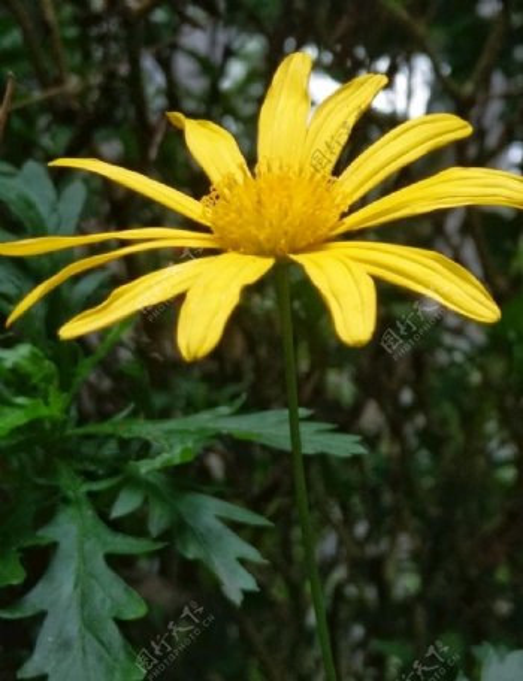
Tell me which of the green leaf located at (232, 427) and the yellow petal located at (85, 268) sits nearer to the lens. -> The yellow petal.
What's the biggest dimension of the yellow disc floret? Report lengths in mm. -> 15 millimeters.
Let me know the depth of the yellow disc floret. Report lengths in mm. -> 240 millimeters.
